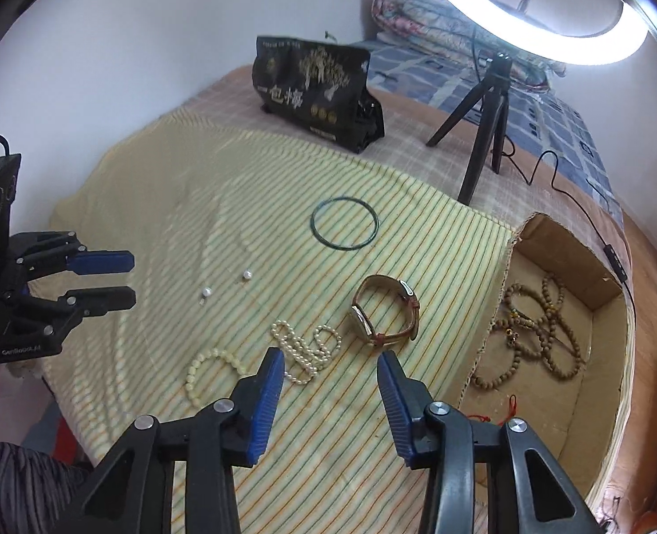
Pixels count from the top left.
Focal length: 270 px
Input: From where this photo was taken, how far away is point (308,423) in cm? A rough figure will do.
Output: approximately 18 cm
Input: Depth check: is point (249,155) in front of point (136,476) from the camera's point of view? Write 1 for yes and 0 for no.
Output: 0
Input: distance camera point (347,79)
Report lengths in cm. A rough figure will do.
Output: approximately 28 cm
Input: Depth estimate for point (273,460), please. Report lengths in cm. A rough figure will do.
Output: approximately 17 cm
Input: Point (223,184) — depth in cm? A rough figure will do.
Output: approximately 32 cm
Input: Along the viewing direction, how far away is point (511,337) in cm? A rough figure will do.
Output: approximately 20 cm
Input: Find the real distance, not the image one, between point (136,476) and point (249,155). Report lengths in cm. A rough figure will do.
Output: approximately 37 cm
